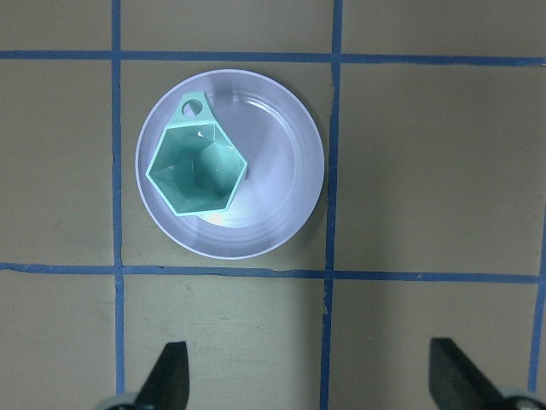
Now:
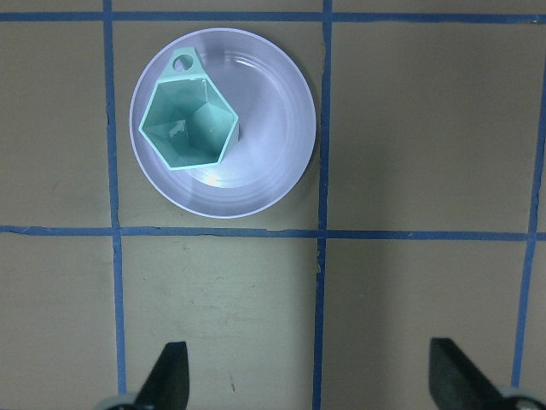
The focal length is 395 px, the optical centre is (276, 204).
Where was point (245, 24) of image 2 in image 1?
[254, 65]
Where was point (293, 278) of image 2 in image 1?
[299, 319]
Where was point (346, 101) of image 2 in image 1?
[354, 141]
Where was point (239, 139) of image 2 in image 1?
[246, 179]
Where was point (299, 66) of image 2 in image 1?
[306, 106]
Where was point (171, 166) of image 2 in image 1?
[177, 211]
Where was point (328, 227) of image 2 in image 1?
[335, 268]
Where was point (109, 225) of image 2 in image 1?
[112, 264]
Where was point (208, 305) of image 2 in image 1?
[211, 346]
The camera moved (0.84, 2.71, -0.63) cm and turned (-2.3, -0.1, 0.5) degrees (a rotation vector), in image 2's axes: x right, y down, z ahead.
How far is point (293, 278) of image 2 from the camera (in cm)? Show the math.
Match in image 1: (299, 319)
Lens distortion: small
Corrected for the turn = (299, 319) rotated by (2.3, 0.1, -0.5) degrees = (300, 302)
Parallax in y = 302 − 278 = 24 px
Pixels from centre = 302 − 204 = 98 px
Depth = (focal length × move down − pixels from centre × move ahead) ÷ parallax = (395 × 2.71 − 98 × (-0.63)) ÷ 24 = (1070.45 − (-61.74)) ÷ 24 = 1132.19 ÷ 24 = 47.2 cm
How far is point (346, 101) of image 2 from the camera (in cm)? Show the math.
Match in image 1: (354, 141)
Lens distortion: small
Corrected for the turn = (354, 141) rotated by (2.3, 0.1, -0.5) degrees = (355, 124)
Parallax in y = 124 − 101 = 23 px
Pixels from centre = 124 − 204 = -80 px
Depth = (focal length × move down − pixels from centre × move ahead) ÷ parallax = (395 × 2.71 − (-80) × (-0.63)) ÷ 23 = (1070.45 − 50.4) ÷ 23 = 1020.05 ÷ 23 = 44.4 cm
